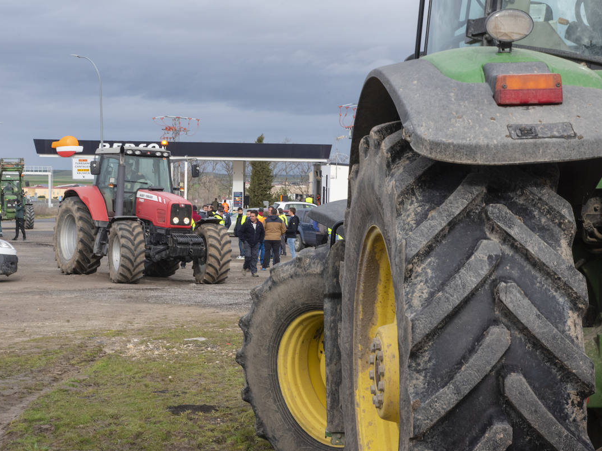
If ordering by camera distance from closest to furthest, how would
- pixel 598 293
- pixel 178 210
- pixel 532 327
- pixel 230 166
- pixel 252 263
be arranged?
pixel 532 327 → pixel 598 293 → pixel 178 210 → pixel 252 263 → pixel 230 166

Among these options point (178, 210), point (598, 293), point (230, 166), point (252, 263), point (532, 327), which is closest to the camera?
point (532, 327)

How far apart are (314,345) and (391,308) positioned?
5.75 ft

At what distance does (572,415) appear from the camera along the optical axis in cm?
204

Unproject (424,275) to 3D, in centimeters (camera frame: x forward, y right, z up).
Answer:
(211, 34, -14)

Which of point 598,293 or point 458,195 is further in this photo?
point 598,293

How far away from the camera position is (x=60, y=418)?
5.79 meters

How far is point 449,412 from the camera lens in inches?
79.4

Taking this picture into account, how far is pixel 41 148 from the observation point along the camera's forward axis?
61153mm

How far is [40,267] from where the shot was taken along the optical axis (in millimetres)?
21034

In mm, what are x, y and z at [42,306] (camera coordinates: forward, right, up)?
(13102, -4345, -1365)

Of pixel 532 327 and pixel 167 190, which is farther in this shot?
pixel 167 190

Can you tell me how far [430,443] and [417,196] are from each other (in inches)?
27.9

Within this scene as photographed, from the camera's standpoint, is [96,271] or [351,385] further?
[96,271]

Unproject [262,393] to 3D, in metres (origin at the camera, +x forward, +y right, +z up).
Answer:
(4.60, -0.23, -1.00)

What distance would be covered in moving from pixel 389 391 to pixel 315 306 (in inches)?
79.5

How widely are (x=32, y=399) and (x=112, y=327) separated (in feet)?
13.9

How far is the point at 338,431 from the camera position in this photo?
3483mm

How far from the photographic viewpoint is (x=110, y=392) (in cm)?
668

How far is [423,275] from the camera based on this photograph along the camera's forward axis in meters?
2.11

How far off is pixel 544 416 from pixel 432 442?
0.30 metres

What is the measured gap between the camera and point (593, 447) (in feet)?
6.73

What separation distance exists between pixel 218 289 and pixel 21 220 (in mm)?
19978
